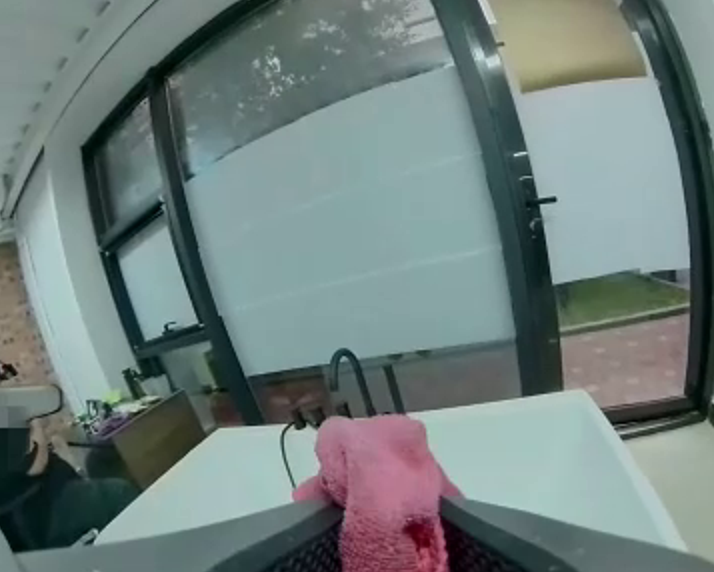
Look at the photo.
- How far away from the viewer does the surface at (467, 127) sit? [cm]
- The surface at (467, 127) sits 110.6 cm from the camera.
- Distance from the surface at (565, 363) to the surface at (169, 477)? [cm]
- The direct distance between the surface at (169, 477) and the surface at (565, 363) works out to 169.6 cm.
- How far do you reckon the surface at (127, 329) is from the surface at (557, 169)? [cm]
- A string stretched from the surface at (127, 329) to the surface at (557, 169) would measure 264.2 cm.
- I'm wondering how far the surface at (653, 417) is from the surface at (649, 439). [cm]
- From the surface at (649, 439) to the surface at (653, 417) it is 13.2 cm.
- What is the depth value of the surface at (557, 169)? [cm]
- From the viewpoint of this photo, the surface at (557, 169) is 101.2 cm away.
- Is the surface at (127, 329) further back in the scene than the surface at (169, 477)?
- yep
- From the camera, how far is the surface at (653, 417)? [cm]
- The distance between the lens and the surface at (653, 417) is 94.3 cm.
